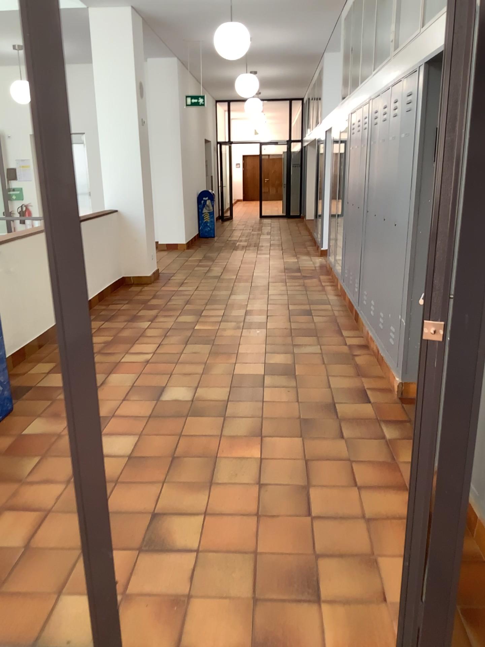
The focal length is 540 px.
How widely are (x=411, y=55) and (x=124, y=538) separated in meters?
3.28

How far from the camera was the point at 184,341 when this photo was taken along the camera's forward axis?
16.2ft

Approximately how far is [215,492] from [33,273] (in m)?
2.98

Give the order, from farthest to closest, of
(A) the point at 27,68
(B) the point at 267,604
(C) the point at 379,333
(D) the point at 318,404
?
1. (C) the point at 379,333
2. (D) the point at 318,404
3. (B) the point at 267,604
4. (A) the point at 27,68

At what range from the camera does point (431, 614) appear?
161 centimetres

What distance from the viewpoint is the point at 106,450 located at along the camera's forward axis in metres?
3.14

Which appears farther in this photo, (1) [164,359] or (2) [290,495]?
(1) [164,359]

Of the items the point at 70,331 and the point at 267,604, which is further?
the point at 267,604

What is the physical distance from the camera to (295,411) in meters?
3.56

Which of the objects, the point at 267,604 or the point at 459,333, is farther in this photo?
the point at 267,604

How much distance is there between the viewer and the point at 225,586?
2.08 metres

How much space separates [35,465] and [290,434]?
4.82ft

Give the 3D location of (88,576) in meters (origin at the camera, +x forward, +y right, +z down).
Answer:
(1.54, -0.44, 0.74)

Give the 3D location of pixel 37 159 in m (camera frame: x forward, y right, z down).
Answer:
(1.27, -0.48, -0.37)

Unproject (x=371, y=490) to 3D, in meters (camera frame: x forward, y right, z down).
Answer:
(2.67, 0.65, 0.87)

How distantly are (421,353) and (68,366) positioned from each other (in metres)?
0.93

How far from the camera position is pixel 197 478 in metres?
2.82

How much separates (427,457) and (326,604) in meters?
0.91

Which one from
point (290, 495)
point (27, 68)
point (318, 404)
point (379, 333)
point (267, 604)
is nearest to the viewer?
point (27, 68)

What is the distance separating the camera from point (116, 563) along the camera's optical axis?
2201 mm

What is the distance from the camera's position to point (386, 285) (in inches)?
162

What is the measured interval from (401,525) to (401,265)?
1.92 meters

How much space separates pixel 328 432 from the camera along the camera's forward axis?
10.8 feet
